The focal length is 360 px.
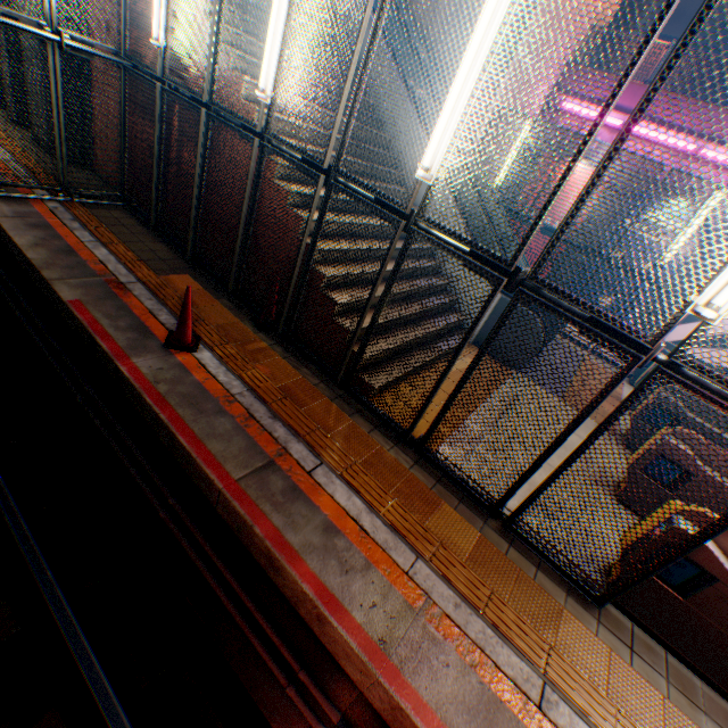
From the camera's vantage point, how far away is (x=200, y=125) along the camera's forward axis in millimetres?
5492

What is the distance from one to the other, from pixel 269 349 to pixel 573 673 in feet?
16.2

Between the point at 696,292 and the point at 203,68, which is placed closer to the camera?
the point at 696,292

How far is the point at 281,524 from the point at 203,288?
4.38 metres

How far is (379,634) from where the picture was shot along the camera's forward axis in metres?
2.95

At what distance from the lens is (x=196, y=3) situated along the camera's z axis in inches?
210

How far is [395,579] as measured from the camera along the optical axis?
3.36 meters

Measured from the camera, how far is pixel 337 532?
3.52m

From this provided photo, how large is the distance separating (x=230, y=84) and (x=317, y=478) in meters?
5.33

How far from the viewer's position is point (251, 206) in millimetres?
5324

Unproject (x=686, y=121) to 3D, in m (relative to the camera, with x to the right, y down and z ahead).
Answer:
(10.11, -7.62, 11.41)

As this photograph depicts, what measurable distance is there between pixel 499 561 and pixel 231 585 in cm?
278

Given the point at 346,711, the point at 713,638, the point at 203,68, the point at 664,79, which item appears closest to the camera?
the point at 664,79

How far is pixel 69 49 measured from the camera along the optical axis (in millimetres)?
5770

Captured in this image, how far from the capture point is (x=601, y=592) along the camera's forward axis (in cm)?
374

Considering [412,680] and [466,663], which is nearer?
[412,680]

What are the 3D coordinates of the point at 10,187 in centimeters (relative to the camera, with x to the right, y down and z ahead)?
(-614, -308, 633)

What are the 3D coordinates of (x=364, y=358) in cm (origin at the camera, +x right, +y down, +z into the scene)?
(1, -7, 480)

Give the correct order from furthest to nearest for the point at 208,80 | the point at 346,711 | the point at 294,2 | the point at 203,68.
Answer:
1. the point at 203,68
2. the point at 208,80
3. the point at 294,2
4. the point at 346,711

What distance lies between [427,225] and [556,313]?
155 cm

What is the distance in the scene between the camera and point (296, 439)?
13.9 ft

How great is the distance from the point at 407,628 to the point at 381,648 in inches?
11.7

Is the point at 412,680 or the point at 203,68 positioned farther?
the point at 203,68
